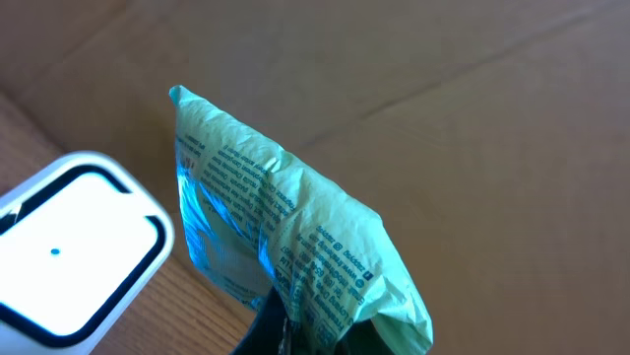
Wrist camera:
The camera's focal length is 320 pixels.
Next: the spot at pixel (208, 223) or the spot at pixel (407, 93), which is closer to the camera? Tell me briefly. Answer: The spot at pixel (208, 223), it seems.
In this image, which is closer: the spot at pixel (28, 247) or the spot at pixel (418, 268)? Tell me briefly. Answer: The spot at pixel (28, 247) is in front.
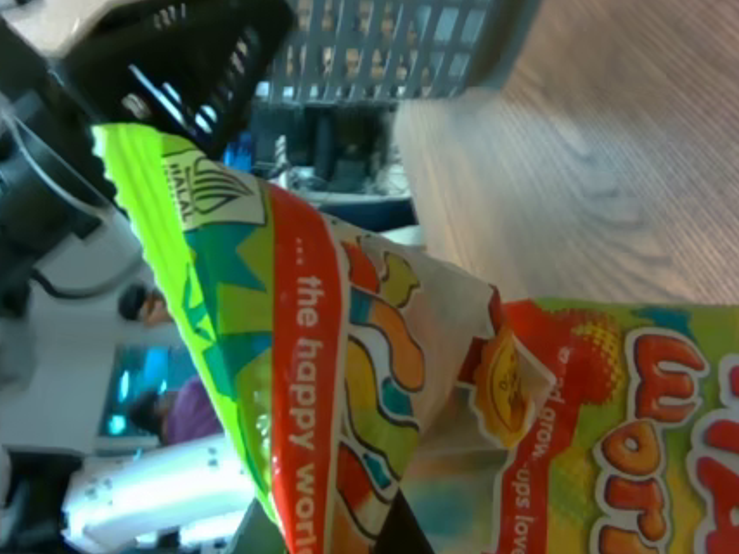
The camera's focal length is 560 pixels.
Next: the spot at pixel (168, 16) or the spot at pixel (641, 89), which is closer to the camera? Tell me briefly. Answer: The spot at pixel (168, 16), it seems.
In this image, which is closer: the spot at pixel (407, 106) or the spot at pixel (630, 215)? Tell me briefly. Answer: The spot at pixel (630, 215) is in front.
